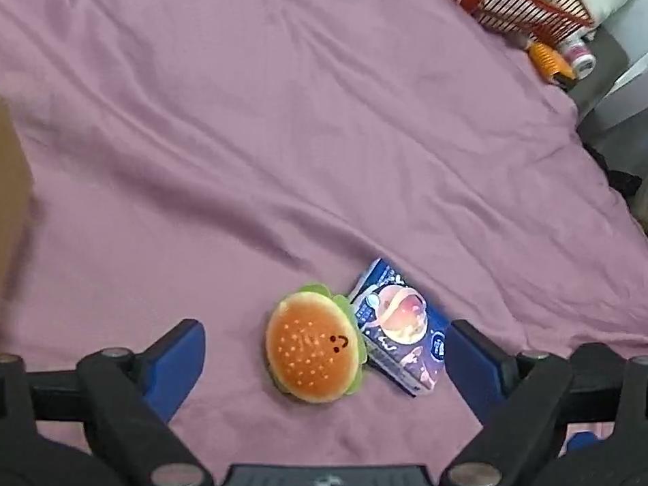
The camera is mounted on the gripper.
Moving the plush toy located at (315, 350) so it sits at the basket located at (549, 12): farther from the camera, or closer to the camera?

Farther

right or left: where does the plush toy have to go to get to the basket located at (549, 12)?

Right

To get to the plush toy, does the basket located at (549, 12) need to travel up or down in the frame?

Down

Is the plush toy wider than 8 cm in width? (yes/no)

No

